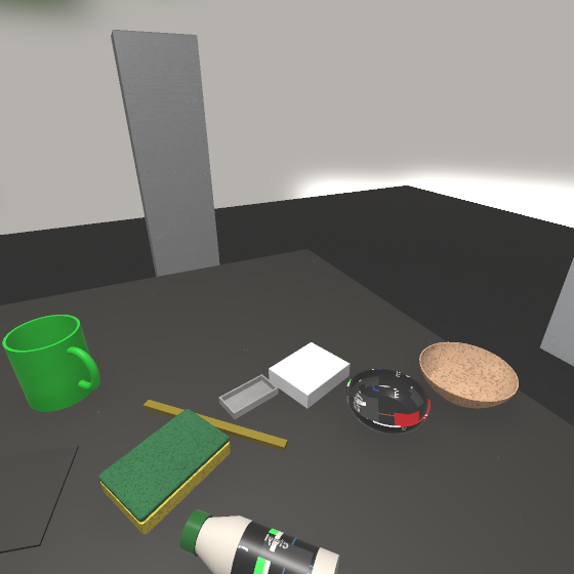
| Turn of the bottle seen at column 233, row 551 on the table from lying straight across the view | 21 deg |
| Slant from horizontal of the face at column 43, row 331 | 90 deg |
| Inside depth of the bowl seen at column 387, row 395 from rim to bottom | 28 mm |
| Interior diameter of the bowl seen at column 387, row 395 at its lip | 92 mm |
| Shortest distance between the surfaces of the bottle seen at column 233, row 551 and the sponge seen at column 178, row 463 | 35 mm |
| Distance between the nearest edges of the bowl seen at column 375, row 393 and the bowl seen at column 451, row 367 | 14 mm |
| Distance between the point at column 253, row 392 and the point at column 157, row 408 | 121 mm |
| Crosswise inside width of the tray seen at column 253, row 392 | 31 mm |
